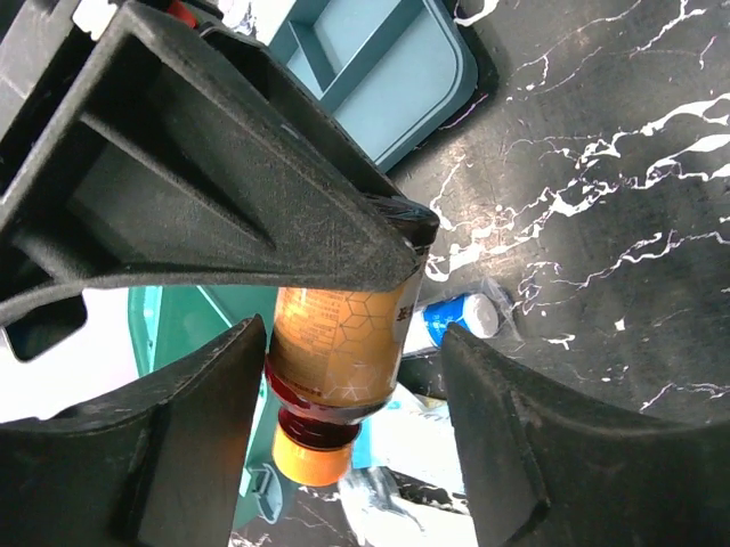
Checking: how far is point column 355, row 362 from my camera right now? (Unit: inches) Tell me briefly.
The z-distance from the camera to point column 355, row 362 is 5.0 in.
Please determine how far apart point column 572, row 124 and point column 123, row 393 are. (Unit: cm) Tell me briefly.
A string stretched from point column 572, row 124 to point column 123, row 393 would measure 25.6 cm.
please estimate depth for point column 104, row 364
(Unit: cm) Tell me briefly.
Relative to the camera, point column 104, row 364 sits at a depth of 64.1 cm.
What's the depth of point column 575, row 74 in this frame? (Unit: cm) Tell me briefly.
The depth of point column 575, row 74 is 24.3 cm.
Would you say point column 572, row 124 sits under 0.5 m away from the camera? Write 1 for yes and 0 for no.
1
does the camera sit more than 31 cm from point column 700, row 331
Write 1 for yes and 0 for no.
0
